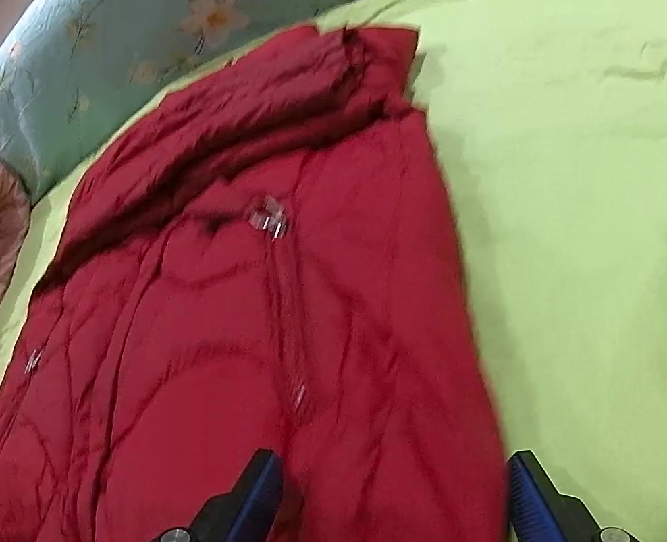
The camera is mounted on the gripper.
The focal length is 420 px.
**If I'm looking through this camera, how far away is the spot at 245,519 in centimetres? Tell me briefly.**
Somewhere near 7.7 centimetres.

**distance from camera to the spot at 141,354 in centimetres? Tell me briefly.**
It's about 23.0 centimetres away.

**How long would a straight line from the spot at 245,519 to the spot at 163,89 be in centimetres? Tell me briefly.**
72.2 centimetres

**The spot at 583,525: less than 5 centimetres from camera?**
no

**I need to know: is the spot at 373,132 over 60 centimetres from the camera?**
no

